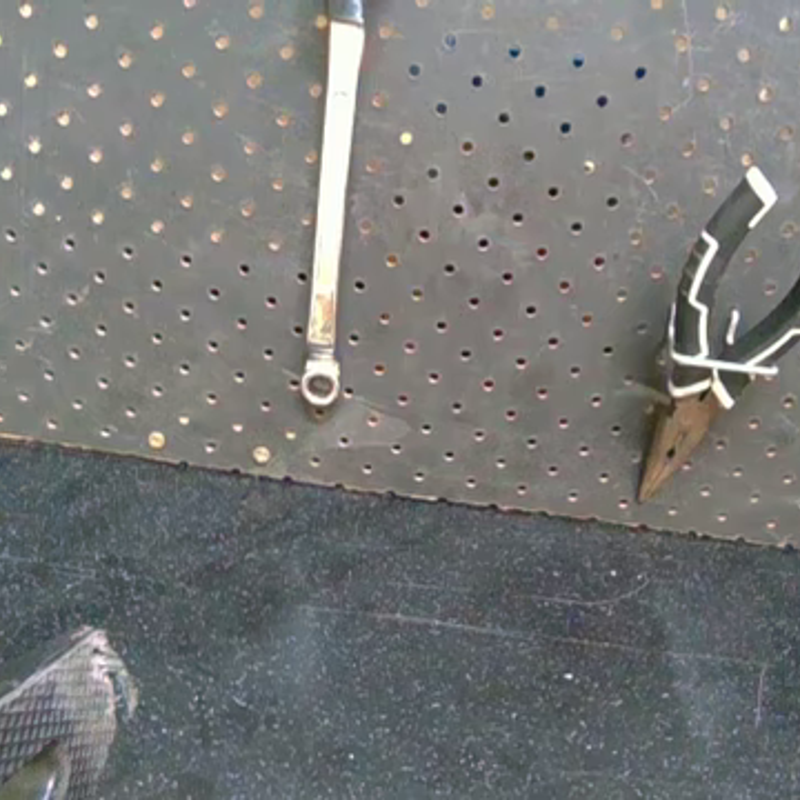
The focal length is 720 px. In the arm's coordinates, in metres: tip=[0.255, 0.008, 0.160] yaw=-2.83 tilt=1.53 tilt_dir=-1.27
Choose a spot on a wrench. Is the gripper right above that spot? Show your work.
Wrench: pixel (332, 201)
Spot straight below the gripper: below the image
Offset right in the image ≈ -0.063 m
Offset up in the image ≈ 0.236 m
Image right, in the arm's axes = (cos(yaw), sin(yaw)) = (cos(-2.83), sin(-2.83)) = (-0.952, -0.307)
Image up, in the arm's axes = (-sin(yaw), cos(yaw)) = (0.307, -0.952)
Move = offset right × image right + offset up × image up = -0.063 × (-0.952, -0.307) + 0.236 × (0.307, -0.952) = (0.132, -0.205) m
Goal = tip + move = (0.255, 0.008) + (0.132, -0.205) = (0.387, -0.197) m
Distance to move = √(0.132² + (-0.205)²) = 0.244 m
Lined up (within 0.02 m)? 0.244 ≥ 0.02, so no
